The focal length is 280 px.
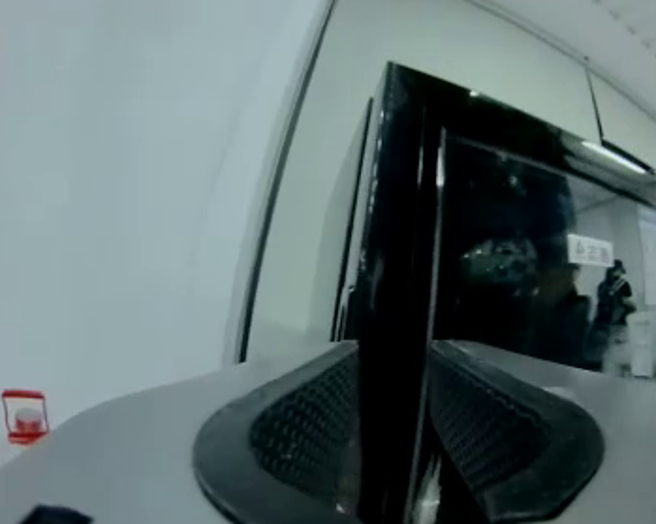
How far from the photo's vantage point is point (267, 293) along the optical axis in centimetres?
82.4

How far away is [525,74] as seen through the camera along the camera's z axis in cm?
106.5

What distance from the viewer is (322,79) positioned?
89.8 centimetres

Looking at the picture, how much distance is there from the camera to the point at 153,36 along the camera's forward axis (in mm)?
673

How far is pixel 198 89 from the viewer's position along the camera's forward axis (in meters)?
0.689

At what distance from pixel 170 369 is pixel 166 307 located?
147 mm

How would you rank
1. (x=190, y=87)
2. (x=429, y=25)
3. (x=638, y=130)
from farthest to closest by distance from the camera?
(x=638, y=130) > (x=429, y=25) > (x=190, y=87)

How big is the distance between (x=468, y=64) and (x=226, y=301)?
138.0 centimetres

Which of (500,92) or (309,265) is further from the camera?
(500,92)

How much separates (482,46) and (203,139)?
139.4 cm

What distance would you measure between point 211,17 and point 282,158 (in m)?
0.538

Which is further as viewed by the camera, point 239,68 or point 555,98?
point 555,98

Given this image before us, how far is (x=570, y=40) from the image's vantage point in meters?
1.081

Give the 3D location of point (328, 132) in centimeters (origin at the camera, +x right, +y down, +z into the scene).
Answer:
(-1.1, -43.1, 88.7)

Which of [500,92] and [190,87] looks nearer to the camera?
[190,87]

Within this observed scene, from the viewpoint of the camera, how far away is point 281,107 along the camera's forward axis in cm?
71.8

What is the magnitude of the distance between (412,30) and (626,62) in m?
1.873

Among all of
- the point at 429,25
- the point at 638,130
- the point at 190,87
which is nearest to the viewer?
the point at 190,87

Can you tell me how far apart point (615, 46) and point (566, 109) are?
0.902m

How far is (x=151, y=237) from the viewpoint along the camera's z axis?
26.13 inches

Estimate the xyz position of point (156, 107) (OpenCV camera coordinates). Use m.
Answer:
(-0.489, -0.395, 0.672)

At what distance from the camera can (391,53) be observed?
3.110 ft

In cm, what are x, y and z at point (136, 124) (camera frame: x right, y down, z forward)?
(-53.7, -34.2, 66.3)
